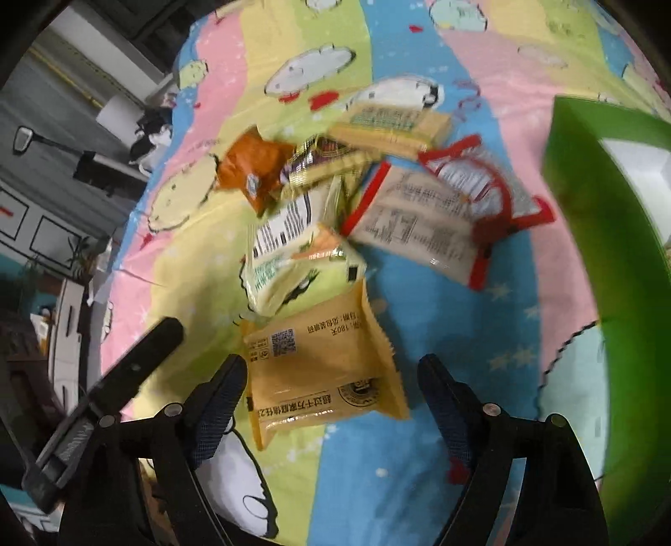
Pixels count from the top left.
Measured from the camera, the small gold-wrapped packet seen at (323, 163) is 15.6 cm away.
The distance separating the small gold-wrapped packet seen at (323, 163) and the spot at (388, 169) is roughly 5.1 cm.
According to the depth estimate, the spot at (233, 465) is 14.2 cm from the camera.
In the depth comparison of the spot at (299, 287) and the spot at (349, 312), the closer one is the spot at (349, 312).
